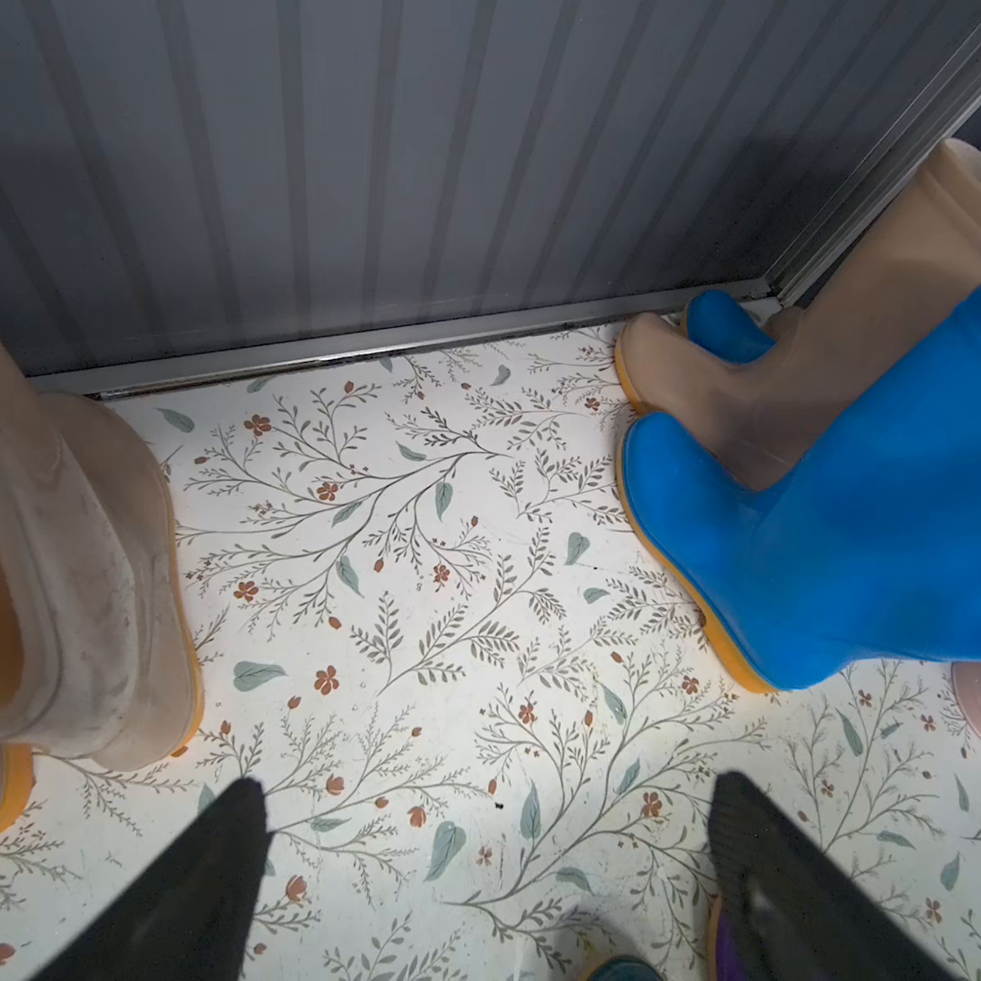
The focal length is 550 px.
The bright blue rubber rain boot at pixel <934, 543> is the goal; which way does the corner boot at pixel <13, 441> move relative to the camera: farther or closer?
Farther
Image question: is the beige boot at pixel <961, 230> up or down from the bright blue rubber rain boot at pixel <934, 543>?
Up
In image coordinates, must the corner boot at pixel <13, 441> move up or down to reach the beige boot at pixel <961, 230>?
Up
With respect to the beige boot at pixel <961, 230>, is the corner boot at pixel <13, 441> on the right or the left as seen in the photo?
Left
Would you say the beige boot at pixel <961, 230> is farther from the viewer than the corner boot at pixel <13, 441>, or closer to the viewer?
Farther
